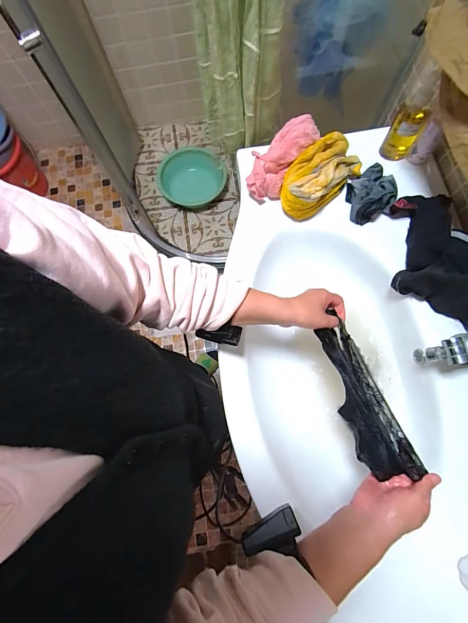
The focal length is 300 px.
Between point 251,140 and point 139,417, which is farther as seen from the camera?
point 251,140

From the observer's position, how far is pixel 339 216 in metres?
0.630

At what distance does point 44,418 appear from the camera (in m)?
0.184

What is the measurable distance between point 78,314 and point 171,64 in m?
1.934

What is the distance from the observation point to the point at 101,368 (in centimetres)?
23.6

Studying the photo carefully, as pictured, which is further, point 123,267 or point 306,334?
point 306,334

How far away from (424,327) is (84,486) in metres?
0.616

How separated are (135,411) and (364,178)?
0.609 metres

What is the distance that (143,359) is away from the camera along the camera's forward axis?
0.968ft

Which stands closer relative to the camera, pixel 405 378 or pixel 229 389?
pixel 229 389

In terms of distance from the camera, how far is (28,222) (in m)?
0.210

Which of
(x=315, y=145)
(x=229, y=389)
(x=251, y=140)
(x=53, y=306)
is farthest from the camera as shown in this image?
(x=251, y=140)

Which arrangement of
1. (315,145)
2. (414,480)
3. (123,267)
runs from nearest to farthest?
(123,267) → (414,480) → (315,145)

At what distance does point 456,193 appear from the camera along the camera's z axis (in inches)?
24.02

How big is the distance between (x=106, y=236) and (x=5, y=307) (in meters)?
0.163

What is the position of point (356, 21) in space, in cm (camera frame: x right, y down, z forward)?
(24.3, -57.7, 59.1)

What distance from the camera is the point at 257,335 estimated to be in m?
0.618

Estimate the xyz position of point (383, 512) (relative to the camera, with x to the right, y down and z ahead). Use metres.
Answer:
(0.177, 0.239, 0.353)

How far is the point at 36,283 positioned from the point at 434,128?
721 mm

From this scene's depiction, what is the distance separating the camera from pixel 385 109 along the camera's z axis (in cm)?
81.2

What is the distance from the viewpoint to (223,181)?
164.3 centimetres

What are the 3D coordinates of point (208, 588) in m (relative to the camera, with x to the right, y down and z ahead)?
(-0.027, 0.299, 0.321)

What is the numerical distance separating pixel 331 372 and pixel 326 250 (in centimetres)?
26.8
